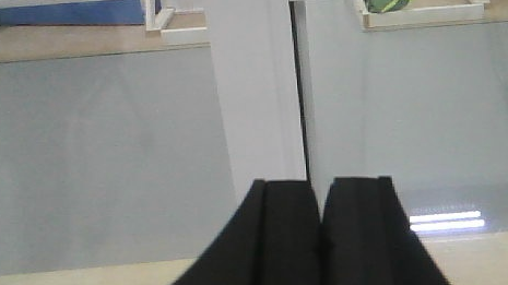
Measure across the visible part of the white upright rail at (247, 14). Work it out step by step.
Real span ≈ 7.4 cm
Edges: (207, 21), (288, 9)
Span in the image = √((288 − 207)² + (21 − 9)²) = 82 px
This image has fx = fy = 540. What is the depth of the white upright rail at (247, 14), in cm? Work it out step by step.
Depth = focal length × real span / span in the image = 540 × 7.4 / 82 = 48.7 cm
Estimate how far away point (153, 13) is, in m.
0.567
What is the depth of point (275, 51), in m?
0.498
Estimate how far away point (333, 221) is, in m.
0.095
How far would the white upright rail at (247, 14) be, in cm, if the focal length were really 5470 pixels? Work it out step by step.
Depth = focal length × real span / span in the image = 5470 × 7.4 / 82 = 493.6 cm
